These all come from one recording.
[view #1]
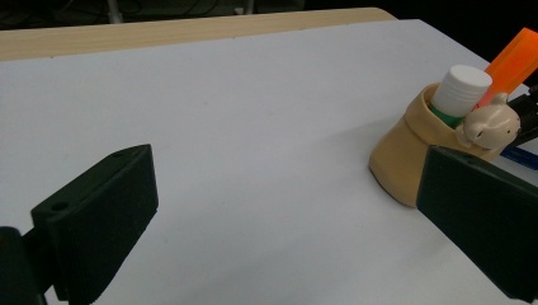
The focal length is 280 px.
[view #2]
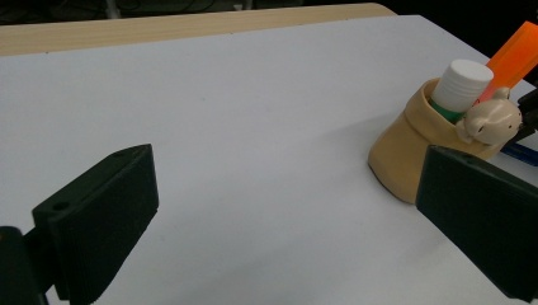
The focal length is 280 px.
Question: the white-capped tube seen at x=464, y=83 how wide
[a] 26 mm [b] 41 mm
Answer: [a] 26 mm

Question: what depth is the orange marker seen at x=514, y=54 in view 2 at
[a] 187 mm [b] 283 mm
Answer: [a] 187 mm

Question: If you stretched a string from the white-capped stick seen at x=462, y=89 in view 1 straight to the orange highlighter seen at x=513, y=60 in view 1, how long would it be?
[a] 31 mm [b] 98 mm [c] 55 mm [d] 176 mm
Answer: [c] 55 mm

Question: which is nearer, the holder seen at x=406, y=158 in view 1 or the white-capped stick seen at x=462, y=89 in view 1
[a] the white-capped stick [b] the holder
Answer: [a] the white-capped stick

